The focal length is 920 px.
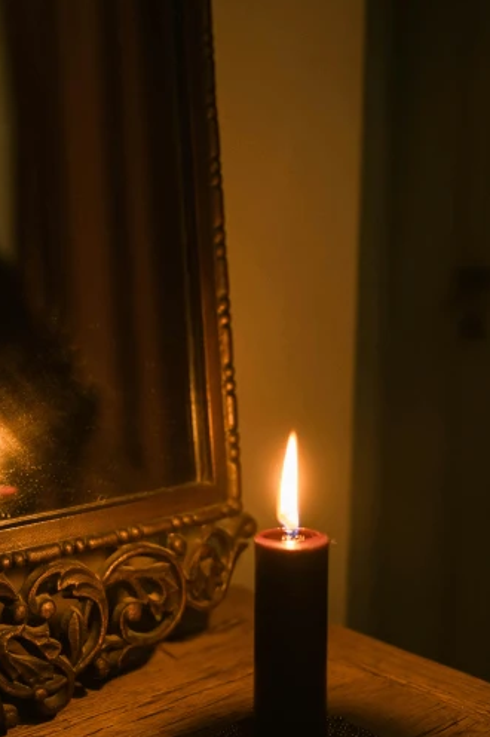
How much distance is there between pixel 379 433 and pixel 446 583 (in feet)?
0.70

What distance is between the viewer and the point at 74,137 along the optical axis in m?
0.83

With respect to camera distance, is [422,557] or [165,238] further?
[422,557]

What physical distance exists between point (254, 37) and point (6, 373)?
516mm

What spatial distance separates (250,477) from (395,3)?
26.2 inches

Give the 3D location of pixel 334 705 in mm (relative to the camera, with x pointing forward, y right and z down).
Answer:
(791, 75, 280)

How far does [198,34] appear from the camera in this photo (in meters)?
0.90

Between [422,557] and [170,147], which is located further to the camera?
[422,557]

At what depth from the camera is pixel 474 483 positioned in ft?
3.93

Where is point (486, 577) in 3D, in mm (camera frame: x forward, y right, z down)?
(1198, 307, 264)

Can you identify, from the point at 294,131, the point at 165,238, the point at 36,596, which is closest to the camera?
the point at 36,596

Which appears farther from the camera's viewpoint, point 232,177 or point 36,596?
point 232,177

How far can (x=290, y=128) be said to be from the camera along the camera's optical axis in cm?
110

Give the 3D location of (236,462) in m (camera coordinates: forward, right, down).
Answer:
(0.95, -0.01, 0.10)

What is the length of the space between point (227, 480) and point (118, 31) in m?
0.45

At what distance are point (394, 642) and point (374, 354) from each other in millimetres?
400

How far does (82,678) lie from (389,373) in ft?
2.05

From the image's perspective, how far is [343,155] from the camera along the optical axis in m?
1.17

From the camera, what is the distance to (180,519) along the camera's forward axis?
0.88 metres

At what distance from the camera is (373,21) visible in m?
1.20

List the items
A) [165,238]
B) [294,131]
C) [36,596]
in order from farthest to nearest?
[294,131], [165,238], [36,596]

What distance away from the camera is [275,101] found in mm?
1077

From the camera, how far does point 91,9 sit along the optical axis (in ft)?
2.74
